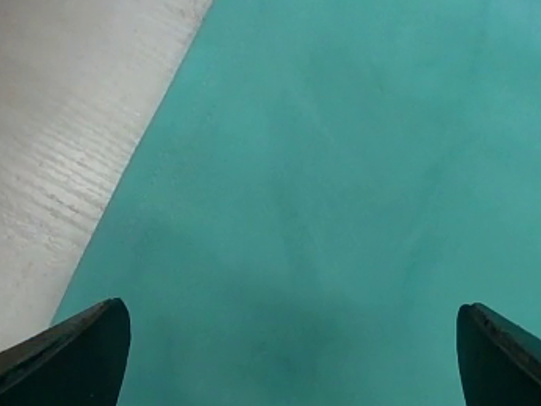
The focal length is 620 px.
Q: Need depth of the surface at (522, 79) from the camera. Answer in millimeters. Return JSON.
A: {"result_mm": 255}
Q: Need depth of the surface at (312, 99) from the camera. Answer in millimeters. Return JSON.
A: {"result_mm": 236}
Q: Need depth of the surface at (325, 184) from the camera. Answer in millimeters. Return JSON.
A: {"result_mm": 234}
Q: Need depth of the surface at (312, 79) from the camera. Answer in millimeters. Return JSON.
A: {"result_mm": 237}
